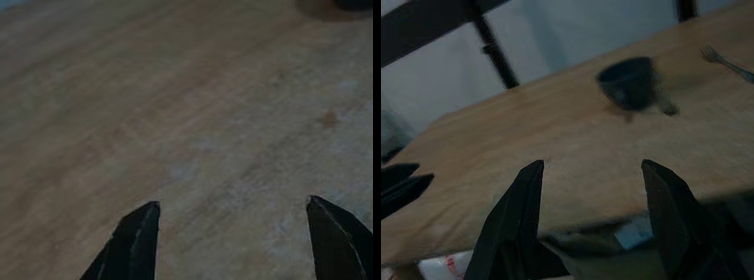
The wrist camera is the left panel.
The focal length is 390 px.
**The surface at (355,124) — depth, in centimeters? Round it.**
24 cm

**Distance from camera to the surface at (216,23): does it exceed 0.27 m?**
Yes

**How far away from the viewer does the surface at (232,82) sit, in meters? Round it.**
0.30 m

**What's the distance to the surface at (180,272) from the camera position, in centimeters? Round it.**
19 cm

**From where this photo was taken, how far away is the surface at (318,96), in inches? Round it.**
11 in

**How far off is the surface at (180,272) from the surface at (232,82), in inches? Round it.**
6 in

